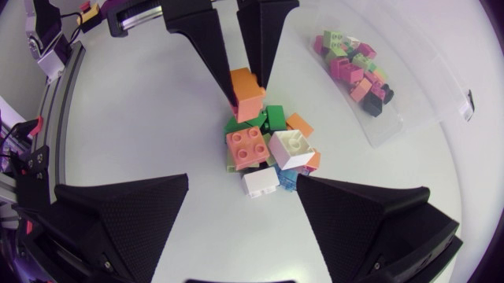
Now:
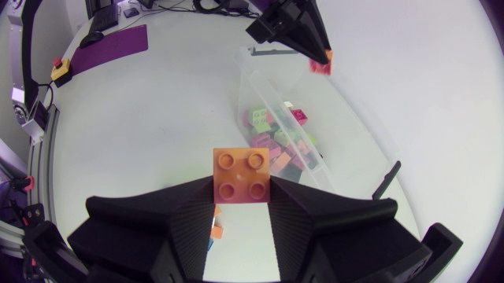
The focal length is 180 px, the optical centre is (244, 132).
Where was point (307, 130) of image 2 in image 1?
[377, 64]
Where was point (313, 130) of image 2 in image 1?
[381, 66]
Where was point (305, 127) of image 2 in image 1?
[375, 62]
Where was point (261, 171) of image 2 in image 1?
moved
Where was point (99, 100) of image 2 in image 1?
[137, 30]
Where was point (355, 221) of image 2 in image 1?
on the gripper
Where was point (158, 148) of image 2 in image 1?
hidden
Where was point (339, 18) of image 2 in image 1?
out of view
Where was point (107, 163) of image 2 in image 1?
[147, 85]
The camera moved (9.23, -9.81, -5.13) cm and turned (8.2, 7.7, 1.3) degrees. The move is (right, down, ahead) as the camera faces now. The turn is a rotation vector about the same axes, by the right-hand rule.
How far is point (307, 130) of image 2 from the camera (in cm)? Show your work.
Same point in image 1: (377, 64)
Lens distortion: too large to triangulate
Estimated depth ≈ 38.9 cm
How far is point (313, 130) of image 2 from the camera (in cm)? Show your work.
Same point in image 1: (381, 66)
Lens distortion: too large to triangulate
Estimated depth ≈ 38.4 cm
